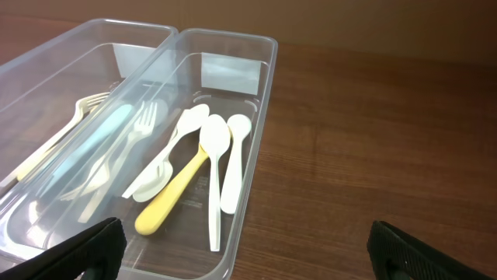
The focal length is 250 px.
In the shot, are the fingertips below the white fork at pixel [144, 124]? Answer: Yes.
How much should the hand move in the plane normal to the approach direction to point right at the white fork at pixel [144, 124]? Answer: In the tool frame, pointing the fingers straight at the white fork at pixel [144, 124] calls for a shift of 13.8 centimeters to the left and 5.1 centimeters down.
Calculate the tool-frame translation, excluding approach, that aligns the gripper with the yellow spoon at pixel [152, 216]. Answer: In the gripper's own frame, pointing the fingers straight at the yellow spoon at pixel [152, 216] calls for a shift of 8.7 centimeters to the left and 8.9 centimeters down.
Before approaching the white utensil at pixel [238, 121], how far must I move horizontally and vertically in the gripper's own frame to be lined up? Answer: To center the white utensil at pixel [238, 121] on the tool axis, the gripper moves 1.2 centimeters to the left and 5.2 centimeters down.
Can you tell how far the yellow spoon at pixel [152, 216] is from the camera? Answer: From the lens, the yellow spoon at pixel [152, 216] is about 23.1 centimeters away.
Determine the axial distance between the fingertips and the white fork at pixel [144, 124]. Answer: Measured along the approach axis, the fingertips are short of the white fork at pixel [144, 124] by 24.0 centimeters.
